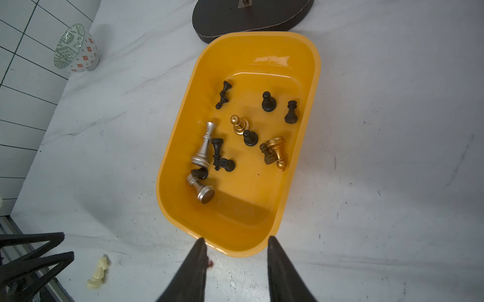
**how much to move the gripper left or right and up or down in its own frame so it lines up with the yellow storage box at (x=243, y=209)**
right: 10 mm, down: 88 mm

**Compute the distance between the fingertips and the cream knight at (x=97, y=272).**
~346 mm

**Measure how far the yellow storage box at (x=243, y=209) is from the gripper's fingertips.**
~146 mm

